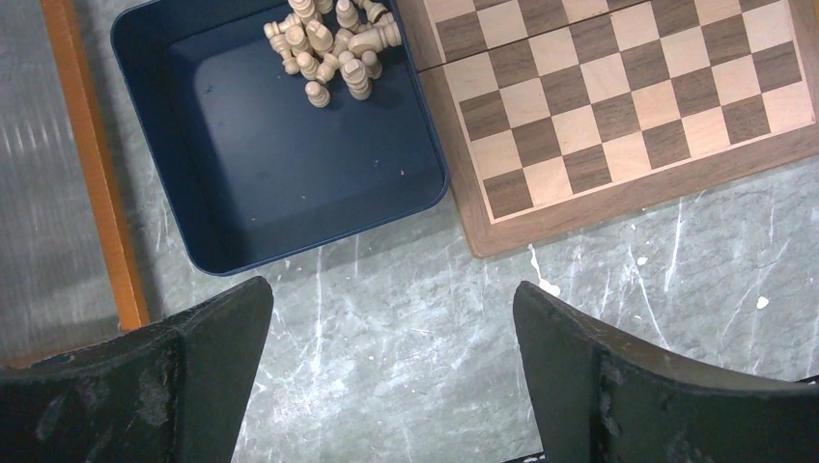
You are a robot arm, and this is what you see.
Question: Align with the blue tray at column 288, row 174: left or right? Reply in plain English.
Answer: Left, judging by the image.

Question: Side offset from my fingertips to the board at column 624, row 110? No need to be exact. Reply in plain English.
Answer: 6 inches to the right or so.

Question: How far forward until the jaws are level with the board at column 624, row 110? No need to be exact. Reply in plain English.
Answer: Around 7 inches to go.

Question: In gripper-forward terms, how far away is the blue tray at column 288, row 174 from the tips? No need to be exact. Reply in plain English.
Answer: Something like 6 inches.

